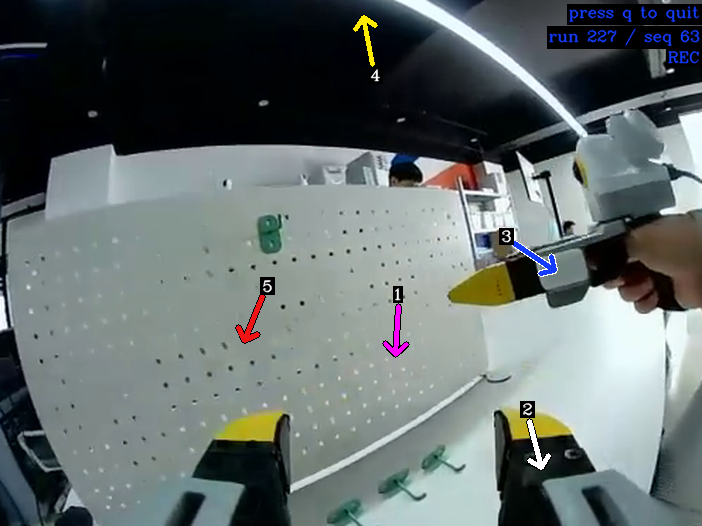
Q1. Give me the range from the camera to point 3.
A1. 15.2 cm

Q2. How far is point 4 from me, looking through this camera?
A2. 177.7 cm

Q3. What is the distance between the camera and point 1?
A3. 41.0 cm

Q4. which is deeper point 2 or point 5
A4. Point 5

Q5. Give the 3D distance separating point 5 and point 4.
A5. 250.3 cm

